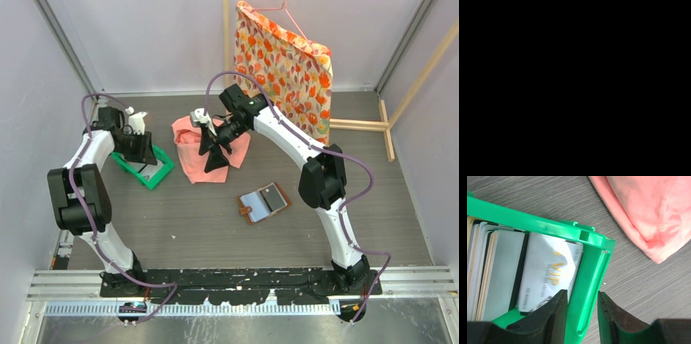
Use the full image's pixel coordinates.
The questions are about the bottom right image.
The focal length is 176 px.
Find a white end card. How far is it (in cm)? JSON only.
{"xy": [548, 275], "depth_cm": 18.5}
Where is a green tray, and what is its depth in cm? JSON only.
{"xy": [534, 224], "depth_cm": 11.3}
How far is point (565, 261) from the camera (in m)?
0.18
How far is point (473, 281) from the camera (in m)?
0.14
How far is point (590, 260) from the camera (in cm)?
18.2
